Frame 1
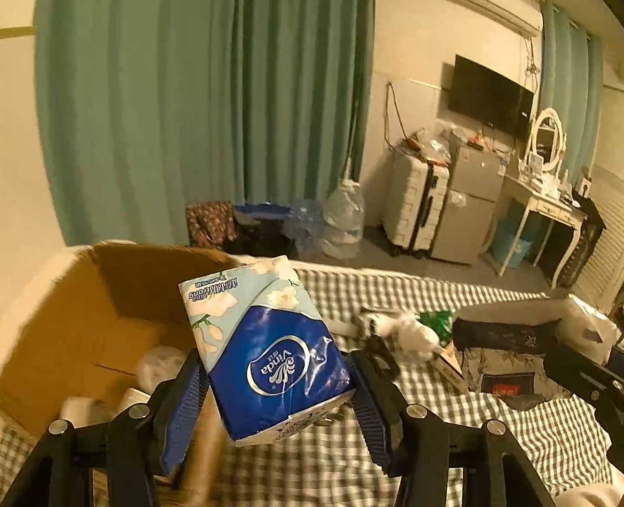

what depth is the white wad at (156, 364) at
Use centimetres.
approx. 24.2cm
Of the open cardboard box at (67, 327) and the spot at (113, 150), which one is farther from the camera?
the spot at (113, 150)
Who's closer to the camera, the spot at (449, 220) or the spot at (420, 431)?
the spot at (420, 431)
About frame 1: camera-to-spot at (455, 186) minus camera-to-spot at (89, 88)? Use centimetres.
approx. 101.5cm
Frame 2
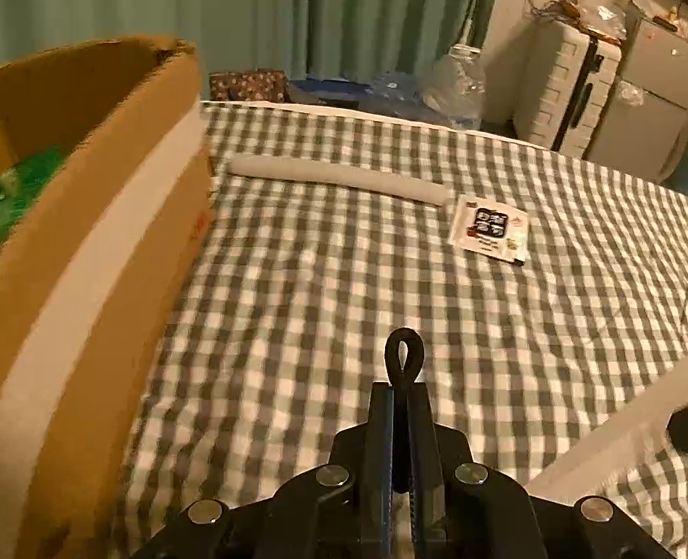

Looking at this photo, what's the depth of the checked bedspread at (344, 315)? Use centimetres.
approx. 24.5cm
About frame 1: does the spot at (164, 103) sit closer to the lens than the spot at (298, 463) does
nope
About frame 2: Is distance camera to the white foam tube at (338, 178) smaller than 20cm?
nope
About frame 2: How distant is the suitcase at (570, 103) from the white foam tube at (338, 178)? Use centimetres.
approx. 140.5cm
